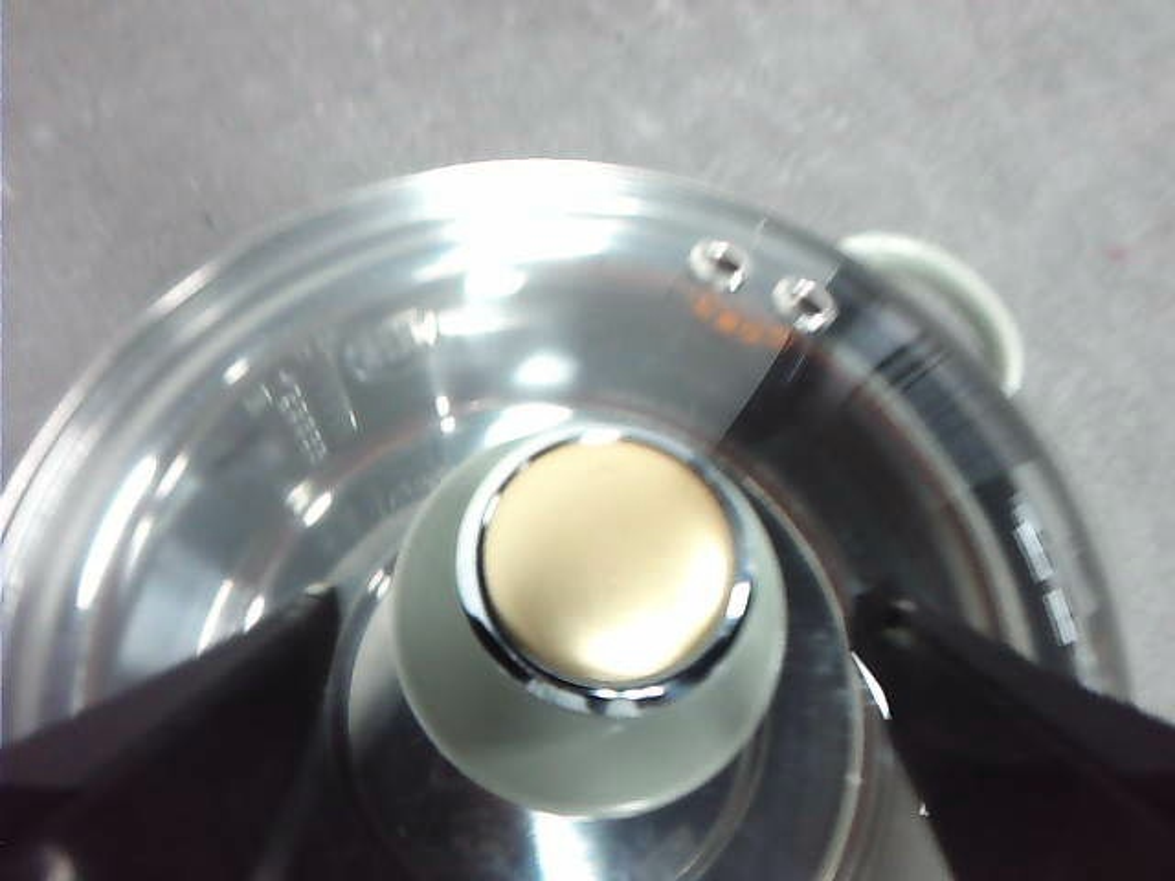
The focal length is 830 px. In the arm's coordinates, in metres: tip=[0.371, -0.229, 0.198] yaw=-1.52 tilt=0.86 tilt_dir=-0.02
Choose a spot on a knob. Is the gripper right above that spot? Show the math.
Knob: at (606, 560)
Going straight down, the gripper lands at: (600, 609)
Offset right in the picture ≈ 0.000 m
Offset up in the picture ≈ 0.005 m
Picture right, in the arm's axes = (cos(yaw), sin(yaw)) = (cos(-1.52), sin(-1.52)) = (0.051, -0.999)
Picture up, in the arm's axes = (-sin(yaw), cos(yaw)) = (0.999, 0.051)
Move = offset right * picture right + offset up * picture up = 0.000 * (0.051, -0.999) + 0.005 * (0.999, 0.051) = (0.005, 0.000) m
Goal = tip + move = (0.371, -0.229) + (0.005, 0.000) = (0.376, -0.229) m
Distance to move = sqrt(0.005^2 + 0.000^2) = 0.005 m
Lined up (within 0.02 m)? 0.005 < 0.02, so yes
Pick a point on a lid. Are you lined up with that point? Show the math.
Lid: at (369, 351)
Going straight down, the gripper lands at: (600, 609)
Offset right in the picture ≈ -0.055 m
Offset up in the picture ≈ 0.082 m
Picture right, in the arm's axes = (cos(yaw), sin(yaw)) = (cos(-1.52), sin(-1.52)) = (0.051, -0.999)
Picture up, in the arm's axes = (-sin(yaw), cos(yaw)) = (0.999, 0.051)
Move = offset right * picture right + offset up * picture up = -0.055 * (0.051, -0.999) + 0.082 * (0.999, 0.051) = (0.079, 0.059) m
Goal = tip + move = (0.371, -0.229) + (0.079, 0.059) = (0.450, -0.170) m
Distance to move = sqrt(0.079^2 + 0.059^2) = 0.099 m
Lined up (within 0.02 m)? 0.099 >= 0.02, so no
